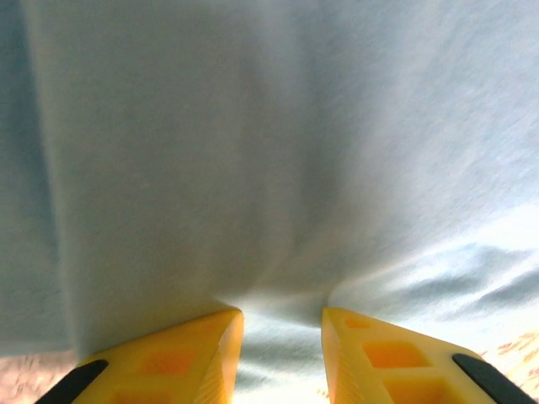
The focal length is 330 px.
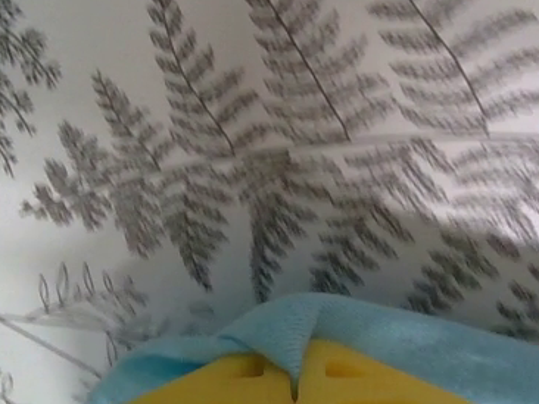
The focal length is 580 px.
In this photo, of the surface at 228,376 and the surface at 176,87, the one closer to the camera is the surface at 228,376.
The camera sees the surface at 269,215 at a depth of 11.2cm.
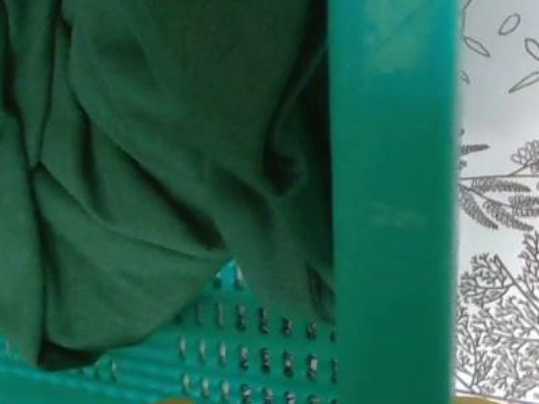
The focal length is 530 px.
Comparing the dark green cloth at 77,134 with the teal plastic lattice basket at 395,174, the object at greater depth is the dark green cloth.
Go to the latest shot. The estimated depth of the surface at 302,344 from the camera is 16.6cm.
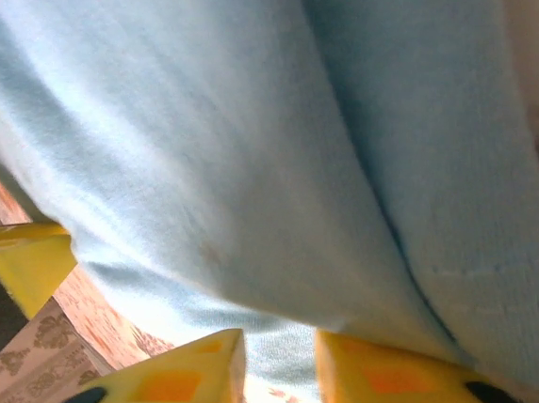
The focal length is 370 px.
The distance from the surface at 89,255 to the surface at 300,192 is 14.8cm.
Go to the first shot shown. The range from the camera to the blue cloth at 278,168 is 7.3cm.
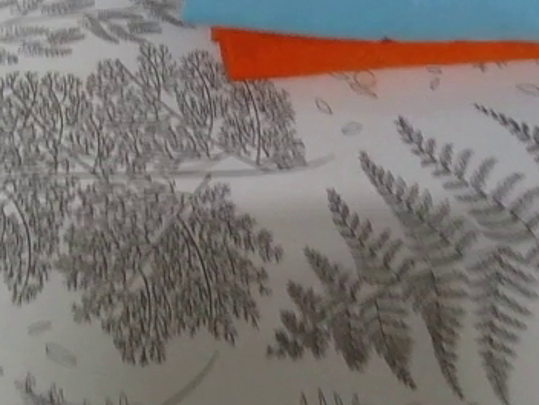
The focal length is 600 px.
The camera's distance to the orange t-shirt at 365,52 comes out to 19.9cm.
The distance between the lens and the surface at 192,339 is 16.4cm.
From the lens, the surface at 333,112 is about 20.1cm away.
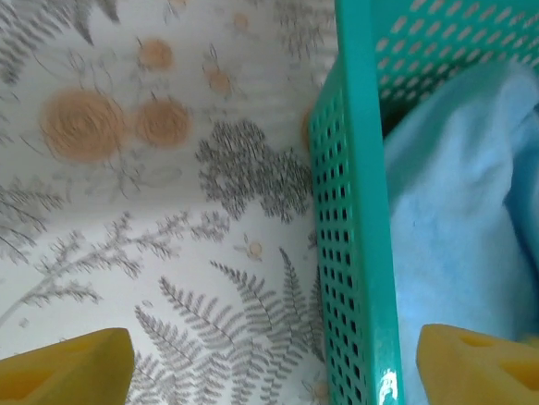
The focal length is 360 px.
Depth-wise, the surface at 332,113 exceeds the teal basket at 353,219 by 5.1cm.
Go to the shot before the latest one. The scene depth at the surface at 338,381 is 16.3cm.
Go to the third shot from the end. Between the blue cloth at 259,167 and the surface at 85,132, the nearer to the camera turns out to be the blue cloth at 259,167.
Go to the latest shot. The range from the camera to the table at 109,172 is 19.3cm.
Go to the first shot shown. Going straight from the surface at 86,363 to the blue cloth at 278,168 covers 5.5cm.
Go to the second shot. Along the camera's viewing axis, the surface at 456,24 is 9.5cm out.
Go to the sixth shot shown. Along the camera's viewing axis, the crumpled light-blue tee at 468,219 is 16.4cm out.
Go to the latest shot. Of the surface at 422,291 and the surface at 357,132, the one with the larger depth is the surface at 422,291.
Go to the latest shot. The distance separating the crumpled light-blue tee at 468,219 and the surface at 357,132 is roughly 7.9cm.
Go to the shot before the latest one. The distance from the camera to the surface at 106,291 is 16.7cm.
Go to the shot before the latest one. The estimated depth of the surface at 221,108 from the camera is 19.8cm.
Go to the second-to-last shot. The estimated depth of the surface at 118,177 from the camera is 18.3cm.
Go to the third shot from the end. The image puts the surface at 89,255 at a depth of 18.8cm.
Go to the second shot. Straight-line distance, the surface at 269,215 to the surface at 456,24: 4.9cm.
